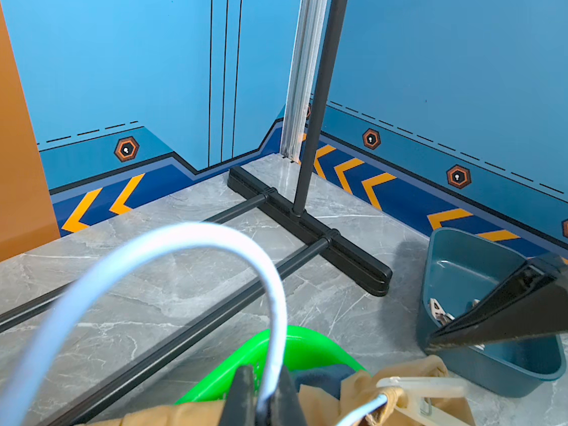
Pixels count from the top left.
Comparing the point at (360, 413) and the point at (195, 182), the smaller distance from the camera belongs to the point at (360, 413).
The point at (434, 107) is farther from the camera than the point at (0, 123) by 0.26 metres.
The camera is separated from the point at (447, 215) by 0.75 metres.
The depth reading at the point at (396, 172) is 0.79 metres.
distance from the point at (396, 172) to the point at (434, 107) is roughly 0.16 metres
